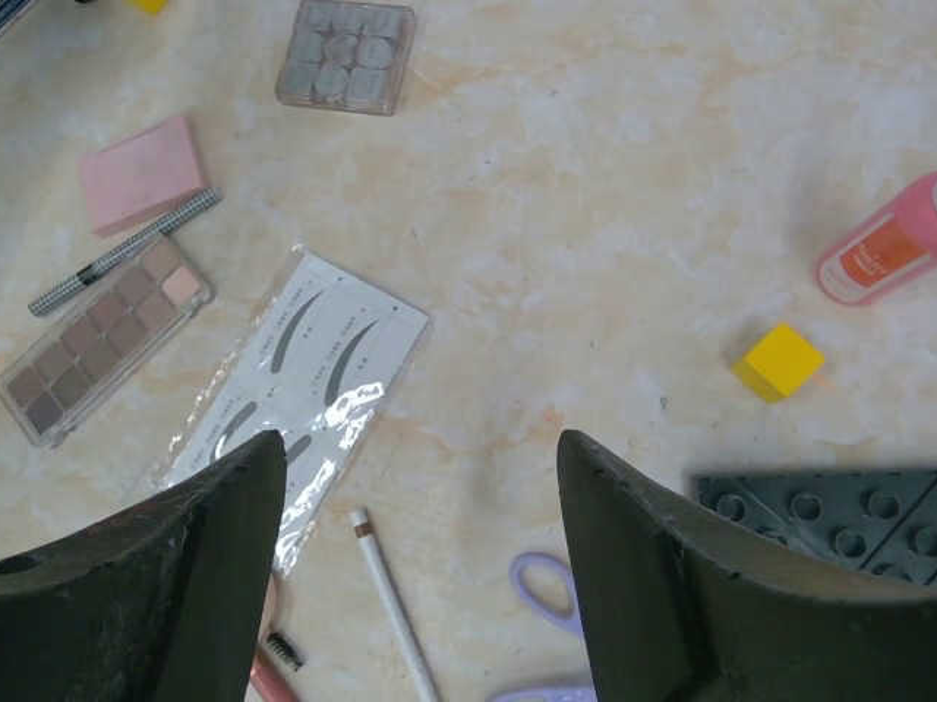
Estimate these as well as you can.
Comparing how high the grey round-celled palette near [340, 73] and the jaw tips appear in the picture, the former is higher.
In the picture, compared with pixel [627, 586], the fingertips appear higher.
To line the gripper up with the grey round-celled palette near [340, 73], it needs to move 0.052 m to the left.
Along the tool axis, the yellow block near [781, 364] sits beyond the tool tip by 0.097 m.
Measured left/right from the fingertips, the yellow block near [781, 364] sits 0.157 m to the right.
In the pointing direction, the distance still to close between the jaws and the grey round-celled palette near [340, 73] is 0.277 m.
